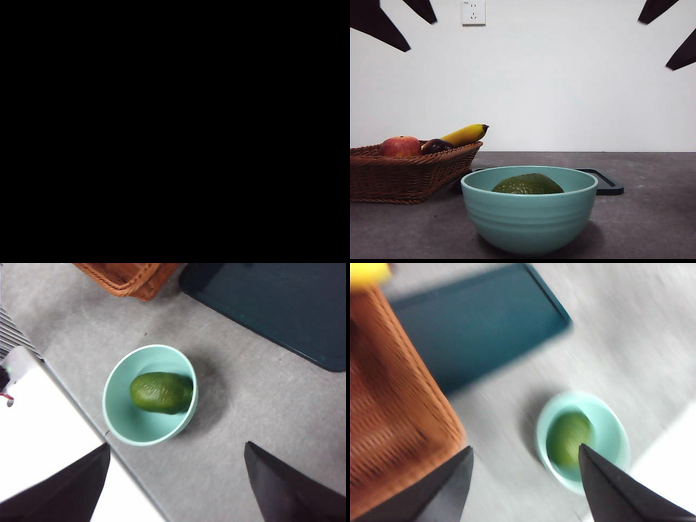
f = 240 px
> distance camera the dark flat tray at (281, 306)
Roughly 30.5 cm
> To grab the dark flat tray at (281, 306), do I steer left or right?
Right
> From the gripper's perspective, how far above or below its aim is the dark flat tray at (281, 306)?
Up by 6.1 cm
